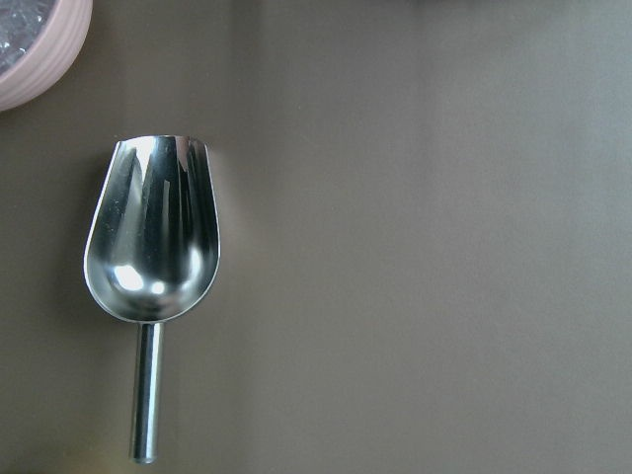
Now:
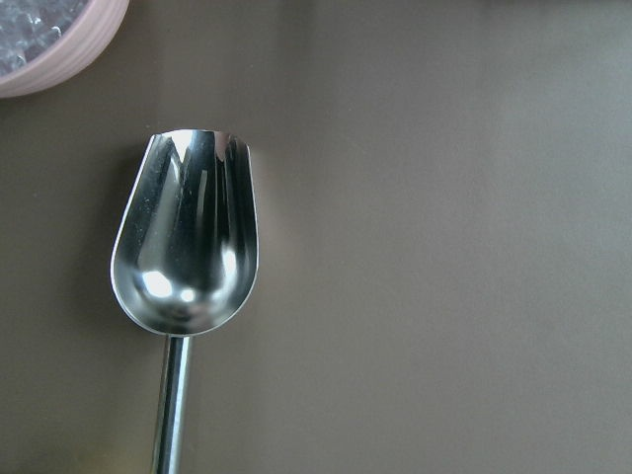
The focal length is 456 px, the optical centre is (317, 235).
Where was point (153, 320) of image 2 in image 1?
[126, 311]
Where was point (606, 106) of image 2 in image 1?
[537, 87]
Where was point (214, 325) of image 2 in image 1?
[182, 310]
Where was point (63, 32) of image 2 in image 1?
[27, 50]
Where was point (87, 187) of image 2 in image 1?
[62, 195]
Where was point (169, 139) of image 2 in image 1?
[134, 145]
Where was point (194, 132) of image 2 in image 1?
[157, 138]
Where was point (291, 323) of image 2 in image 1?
[260, 309]
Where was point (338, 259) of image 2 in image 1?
[299, 246]
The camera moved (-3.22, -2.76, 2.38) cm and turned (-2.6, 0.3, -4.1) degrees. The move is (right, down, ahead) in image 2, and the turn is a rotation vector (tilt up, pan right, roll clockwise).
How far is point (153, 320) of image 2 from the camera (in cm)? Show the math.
Match in image 1: (126, 311)
Lens distortion: small
Corrected for the turn = (126, 311) rotated by (2.6, -0.3, 4.1) degrees = (120, 276)
Shift in y = 276 - 320 = -44 px
Pixels from centre = 276 - 235 = 41 px
Depth = (focal length * move down - pixels from centre * move ahead) / shift = (456 * (-2.76) - 41 * 2.38) / (-44) = (-1258.56 - 97.58) / (-44) = -1356.14 / (-44) = 30.8 cm
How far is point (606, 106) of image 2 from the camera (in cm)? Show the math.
Match in image 1: (537, 87)
Lens distortion: small
Corrected for the turn = (537, 87) rotated by (2.6, -0.3, 4.1) degrees = (548, 81)
Shift in x = 548 - 606 = -58 px
Pixels from centre = 548 - 317 = 231 px
Depth = (focal length * move right - pixels from centre * move ahead) / shift = (456 * (-3.22) - 231 * 2.38) / (-58) = (-1468.32 - 549.78) / (-58) = -2018.1 / (-58) = 34.8 cm
